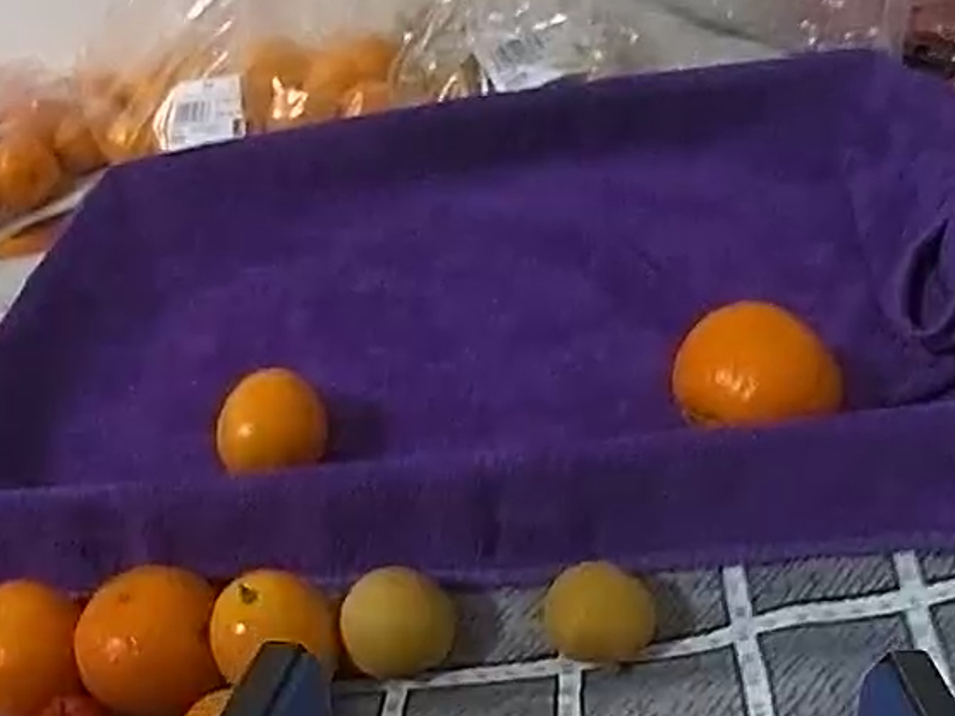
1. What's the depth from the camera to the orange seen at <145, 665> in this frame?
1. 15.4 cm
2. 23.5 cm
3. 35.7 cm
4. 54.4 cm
2.
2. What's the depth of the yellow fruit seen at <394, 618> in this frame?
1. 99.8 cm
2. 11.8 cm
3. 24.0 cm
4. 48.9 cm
3.
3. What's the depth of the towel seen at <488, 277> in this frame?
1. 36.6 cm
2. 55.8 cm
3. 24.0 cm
1.
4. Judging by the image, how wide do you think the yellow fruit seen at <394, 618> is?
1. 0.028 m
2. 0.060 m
1.
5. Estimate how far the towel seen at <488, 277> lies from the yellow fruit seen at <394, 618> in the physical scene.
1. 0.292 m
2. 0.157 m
2.
